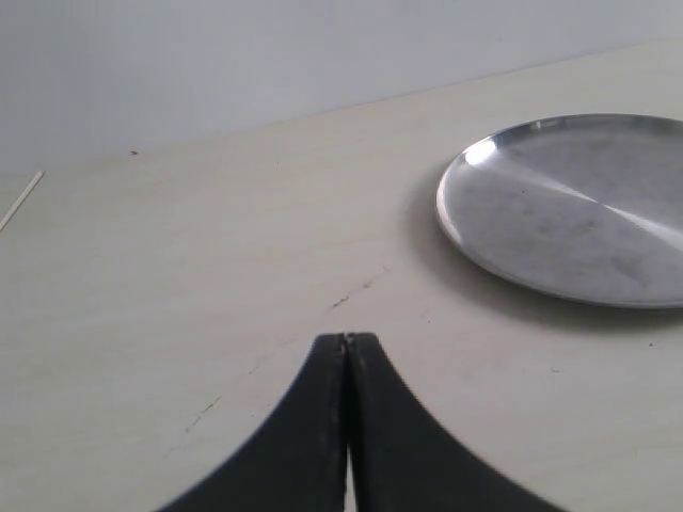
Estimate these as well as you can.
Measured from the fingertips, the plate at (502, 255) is 29.8 cm away.
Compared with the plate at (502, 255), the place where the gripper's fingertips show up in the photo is lower.
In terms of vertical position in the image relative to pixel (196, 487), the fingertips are further up.
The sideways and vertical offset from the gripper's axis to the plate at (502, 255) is 11.9 cm to the right and 8.2 cm down.
